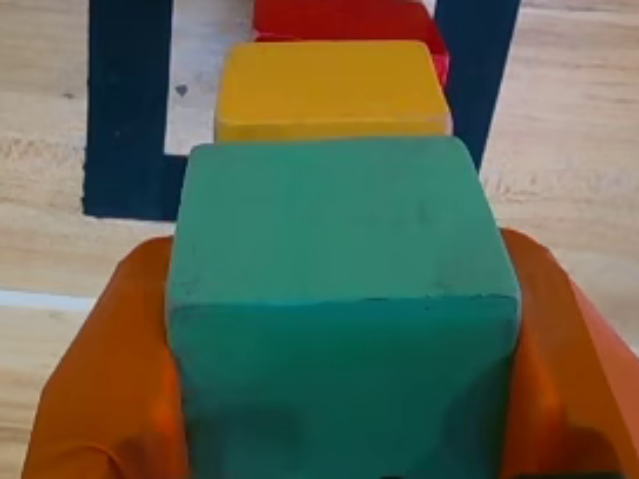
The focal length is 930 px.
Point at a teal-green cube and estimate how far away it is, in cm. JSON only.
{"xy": [346, 289], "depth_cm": 11.0}
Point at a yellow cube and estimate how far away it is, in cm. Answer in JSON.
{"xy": [287, 90], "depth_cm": 15.5}
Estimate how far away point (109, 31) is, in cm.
22.3
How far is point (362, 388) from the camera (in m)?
0.115
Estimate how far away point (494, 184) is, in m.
0.243
